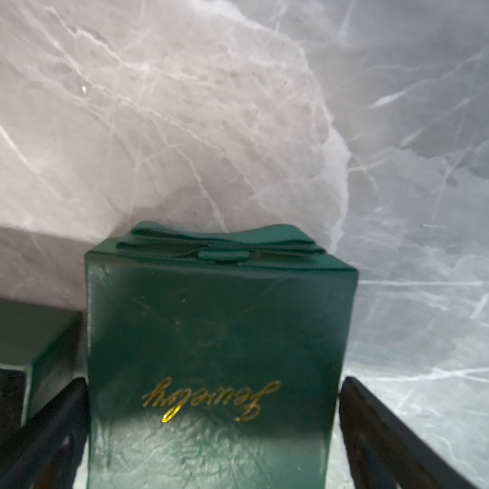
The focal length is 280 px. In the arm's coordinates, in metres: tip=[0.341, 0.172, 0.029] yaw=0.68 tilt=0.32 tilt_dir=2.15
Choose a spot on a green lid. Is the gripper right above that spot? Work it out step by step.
Green lid: at (217, 336)
Where the gripper would land: (216, 393)
Offset right in the image ~ 0.001 m
Offset up in the image ~ 0.021 m
Image right, in the arm's axes = (cos(yaw), sin(yaw)) = (cos(0.68), sin(0.68)) = (0.778, 0.629)
Image up, in the arm's axes = (-sin(yaw), cos(yaw)) = (-0.629, 0.778)
Move = offset right * image right + offset up * image up = 0.001 * (0.778, 0.629) + 0.021 * (-0.629, 0.778) = (-0.012, 0.017) m
Target = tip + move = (0.341, 0.172) + (-0.012, 0.017) = (0.329, 0.189) m
Distance to move = sqrt((-0.012)**2 + 0.017**2) = 0.021 m
Lined up (within 0.02 m)? 0.021 >= 0.02, so no
